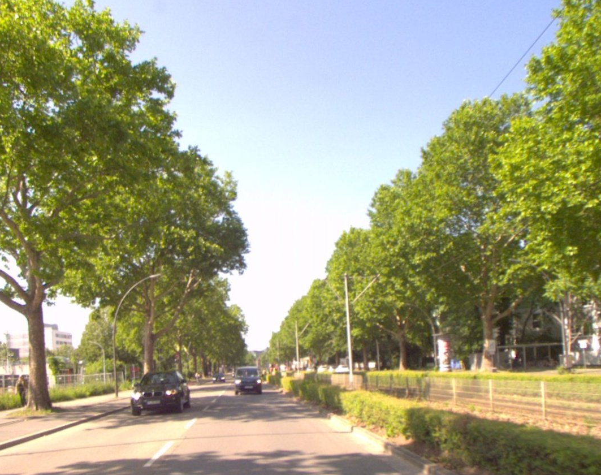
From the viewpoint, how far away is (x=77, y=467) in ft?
28.2

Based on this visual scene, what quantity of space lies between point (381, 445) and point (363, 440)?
0.90 metres

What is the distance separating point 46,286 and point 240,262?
23603 millimetres

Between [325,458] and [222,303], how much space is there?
60423 millimetres

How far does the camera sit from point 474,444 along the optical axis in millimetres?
6230

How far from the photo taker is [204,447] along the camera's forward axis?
10428mm

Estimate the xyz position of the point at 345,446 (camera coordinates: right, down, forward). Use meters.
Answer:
(0.94, 4.31, 10.24)

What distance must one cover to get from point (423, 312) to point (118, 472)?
65.2 meters

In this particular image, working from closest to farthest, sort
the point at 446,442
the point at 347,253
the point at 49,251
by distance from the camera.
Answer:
the point at 446,442 < the point at 49,251 < the point at 347,253

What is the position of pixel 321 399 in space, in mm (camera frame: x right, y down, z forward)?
(765, 5855, 18242)

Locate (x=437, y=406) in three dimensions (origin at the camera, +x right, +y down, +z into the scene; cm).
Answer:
(485, 595, 1801)

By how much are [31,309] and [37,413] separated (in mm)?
4362

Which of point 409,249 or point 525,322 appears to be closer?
point 409,249

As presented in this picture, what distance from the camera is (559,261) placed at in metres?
27.0

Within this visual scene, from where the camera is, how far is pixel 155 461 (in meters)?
8.77

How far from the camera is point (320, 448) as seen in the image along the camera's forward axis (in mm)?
10073

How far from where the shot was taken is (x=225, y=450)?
9789 millimetres

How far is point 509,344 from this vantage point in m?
59.8

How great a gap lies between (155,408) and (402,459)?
12511 millimetres

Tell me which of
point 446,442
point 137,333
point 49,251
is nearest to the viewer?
point 446,442

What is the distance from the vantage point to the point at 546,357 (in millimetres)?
59228

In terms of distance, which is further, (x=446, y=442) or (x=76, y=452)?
(x=76, y=452)
